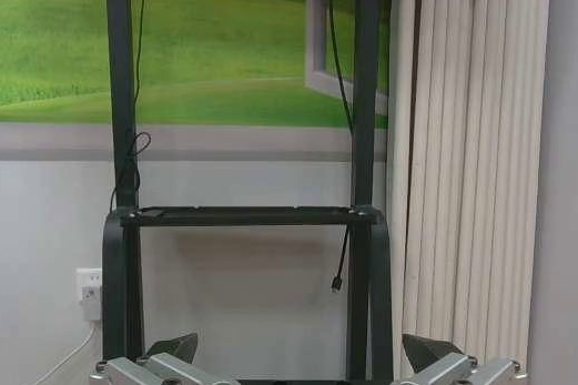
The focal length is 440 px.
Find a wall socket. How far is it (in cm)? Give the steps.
Pixel: (91, 287)
Opposite edges: (88, 269), (88, 321)
Span in pixels = 321 - 269 = 52 px
Real span ≈ 12.4 cm
Depth = focal length · real span / span in pixels = 440 · 12.4 / 52 = 104.9 cm
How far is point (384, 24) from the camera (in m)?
1.019
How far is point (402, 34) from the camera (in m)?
0.937
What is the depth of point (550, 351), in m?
1.043
